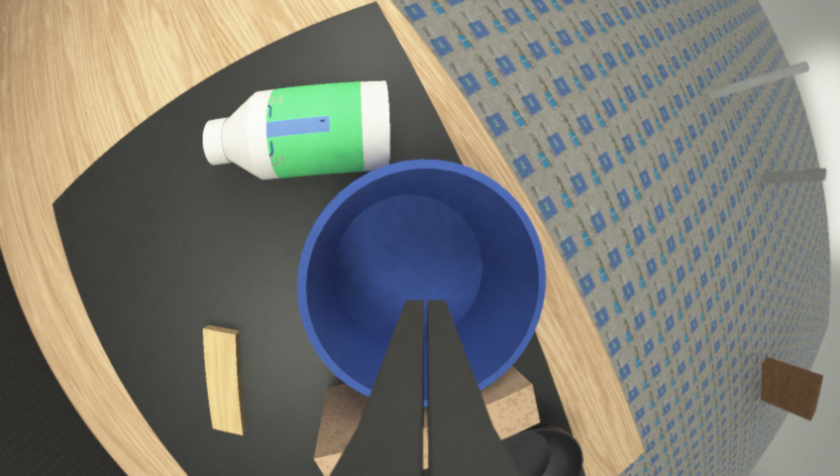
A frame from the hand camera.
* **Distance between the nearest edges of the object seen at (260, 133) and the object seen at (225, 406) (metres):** 0.11
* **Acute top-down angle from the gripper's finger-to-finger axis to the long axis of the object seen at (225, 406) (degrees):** 83
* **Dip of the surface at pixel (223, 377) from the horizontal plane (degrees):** 0
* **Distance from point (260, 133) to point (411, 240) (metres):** 0.12
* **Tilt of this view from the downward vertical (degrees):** 9
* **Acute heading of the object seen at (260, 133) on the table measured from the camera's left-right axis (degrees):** 4
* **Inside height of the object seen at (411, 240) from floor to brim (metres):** 0.07
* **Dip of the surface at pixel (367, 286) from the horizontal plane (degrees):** 0
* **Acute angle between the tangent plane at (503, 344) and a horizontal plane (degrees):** 87
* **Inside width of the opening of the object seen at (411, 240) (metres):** 0.12
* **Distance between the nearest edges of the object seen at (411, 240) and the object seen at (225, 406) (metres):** 0.08
